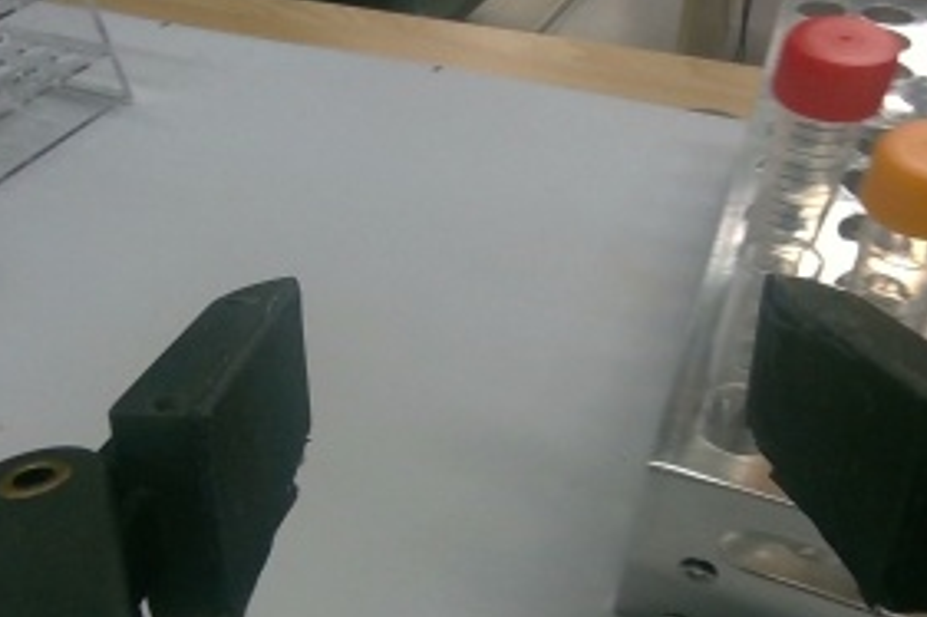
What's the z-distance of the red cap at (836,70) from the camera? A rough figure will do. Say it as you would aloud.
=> Thirteen centimetres
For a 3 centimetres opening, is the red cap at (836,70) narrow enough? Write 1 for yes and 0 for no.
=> 1
